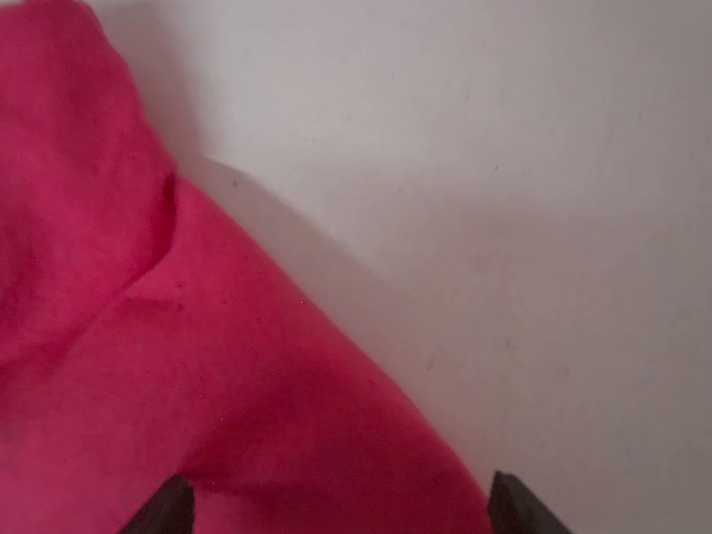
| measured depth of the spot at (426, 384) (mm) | 124 |
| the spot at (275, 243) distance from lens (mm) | 129 |
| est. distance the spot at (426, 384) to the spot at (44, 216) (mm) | 110 |
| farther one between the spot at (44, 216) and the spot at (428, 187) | spot at (428, 187) |
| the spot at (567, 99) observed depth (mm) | 133 |
